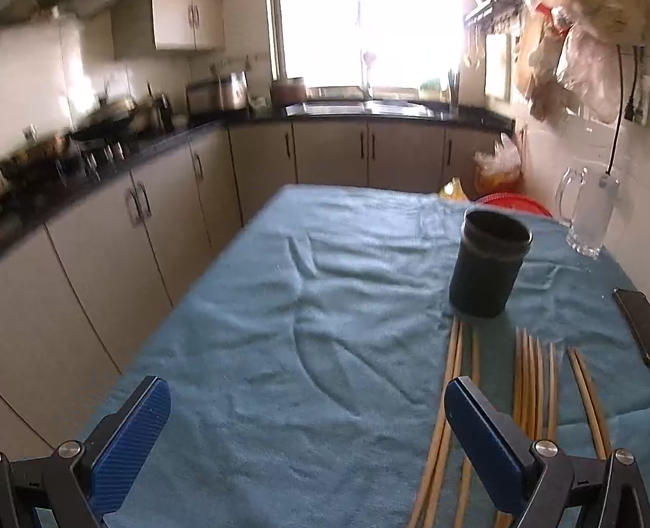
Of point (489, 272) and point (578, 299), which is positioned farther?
point (578, 299)

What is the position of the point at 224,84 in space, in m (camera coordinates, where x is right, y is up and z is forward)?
(-0.508, 0.949, 1.451)

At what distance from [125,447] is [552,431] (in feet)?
1.01

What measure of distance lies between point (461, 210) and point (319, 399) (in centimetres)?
48.9

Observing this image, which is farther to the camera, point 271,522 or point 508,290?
point 508,290

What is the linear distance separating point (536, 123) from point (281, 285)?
48.94 inches

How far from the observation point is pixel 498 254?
296 millimetres

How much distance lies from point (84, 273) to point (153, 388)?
3.177 feet

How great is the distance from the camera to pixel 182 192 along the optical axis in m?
1.27

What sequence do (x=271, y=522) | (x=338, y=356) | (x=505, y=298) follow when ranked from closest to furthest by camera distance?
(x=271, y=522) → (x=338, y=356) → (x=505, y=298)

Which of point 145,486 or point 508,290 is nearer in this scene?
point 145,486

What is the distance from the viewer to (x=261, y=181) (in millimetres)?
1721

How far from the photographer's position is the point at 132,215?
3.229 feet

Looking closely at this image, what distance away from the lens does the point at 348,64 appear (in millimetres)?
1862

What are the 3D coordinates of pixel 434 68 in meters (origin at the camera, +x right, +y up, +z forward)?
(0.720, 1.271, 1.739)

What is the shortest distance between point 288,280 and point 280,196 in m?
0.30

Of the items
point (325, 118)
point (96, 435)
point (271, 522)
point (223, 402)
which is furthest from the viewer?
point (325, 118)

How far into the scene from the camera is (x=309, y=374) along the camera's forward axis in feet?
0.93

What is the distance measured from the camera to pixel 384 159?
1.52 meters

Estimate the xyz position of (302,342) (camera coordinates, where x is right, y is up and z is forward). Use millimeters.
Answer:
(-23, -78, 316)

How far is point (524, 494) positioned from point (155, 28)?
1850 millimetres

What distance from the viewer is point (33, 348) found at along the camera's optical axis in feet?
1.93

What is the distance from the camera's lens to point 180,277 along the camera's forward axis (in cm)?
131.9
